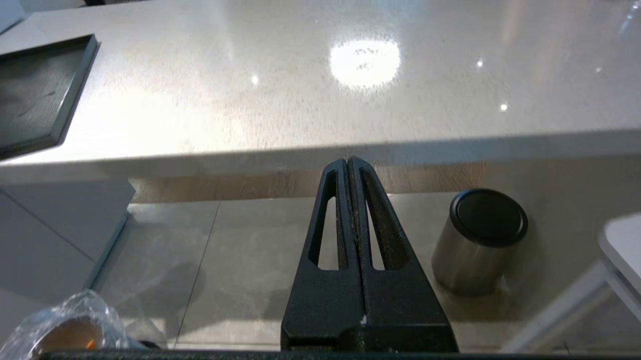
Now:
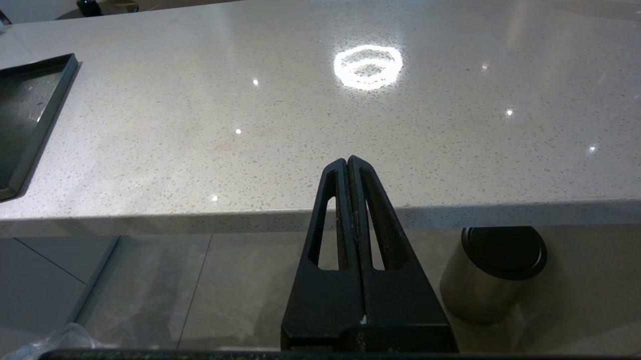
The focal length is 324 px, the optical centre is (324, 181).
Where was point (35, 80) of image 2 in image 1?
[60, 57]
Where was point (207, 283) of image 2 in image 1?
[211, 262]
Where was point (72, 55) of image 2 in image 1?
[92, 35]
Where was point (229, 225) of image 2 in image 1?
[238, 163]
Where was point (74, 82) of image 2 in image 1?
[96, 58]
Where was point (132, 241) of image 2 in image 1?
[138, 225]
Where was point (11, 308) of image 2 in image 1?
[29, 279]
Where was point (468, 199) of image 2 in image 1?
[437, 135]
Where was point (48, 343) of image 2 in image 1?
[64, 309]
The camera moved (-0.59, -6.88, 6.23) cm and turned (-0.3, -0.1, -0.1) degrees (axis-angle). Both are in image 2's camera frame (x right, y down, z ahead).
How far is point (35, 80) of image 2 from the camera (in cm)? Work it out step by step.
In image 1: (60, 57)
Lens distortion: small
Corrected for the turn = (60, 57) rotated by (0.3, 0.1, 0.1) degrees = (61, 55)
Disparity in x = 61 − 35 = 26 px
Pixels from centre = 61 − 324 = -263 px
Depth = (focal length × move right − pixels from centre × move ahead) ÷ disparity = (324 × (-0.59) − (-263) × 6.23) ÷ 26 = (-191.16 − (-1638.49)) ÷ 26 = 1447.33 ÷ 26 = 55.7 cm
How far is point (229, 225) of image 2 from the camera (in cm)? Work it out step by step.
In image 1: (238, 163)
Lens distortion: small
Corrected for the turn = (238, 163) rotated by (0.3, 0.1, 0.1) degrees = (239, 161)
Disparity in y = 161 − 225 = -64 px
Pixels from centre = 161 − 181 = -20 px
Depth = (focal length × move down − pixels from centre × move ahead) ÷ disparity = (324 × (-6.88) − (-20) × 6.23) ÷ (-64) = (-2229.12 − (-124.6)) ÷ (-64) = -2104.52 ÷ (-64) = 32.9 cm
